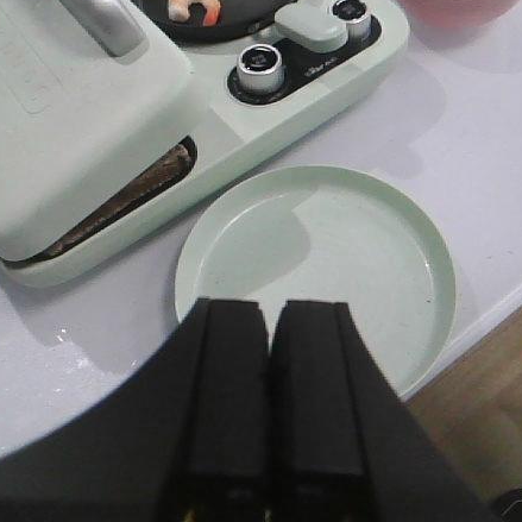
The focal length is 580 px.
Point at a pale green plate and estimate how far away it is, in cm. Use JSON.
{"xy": [314, 274], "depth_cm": 40.2}
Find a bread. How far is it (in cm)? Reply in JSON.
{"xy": [136, 189], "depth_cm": 37.1}
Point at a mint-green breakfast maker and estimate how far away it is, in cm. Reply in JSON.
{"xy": [131, 107], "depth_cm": 33.5}
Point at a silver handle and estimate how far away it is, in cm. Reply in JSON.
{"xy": [88, 0], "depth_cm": 33.1}
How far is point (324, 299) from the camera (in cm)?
39.3
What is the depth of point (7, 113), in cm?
35.5
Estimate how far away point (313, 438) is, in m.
0.075
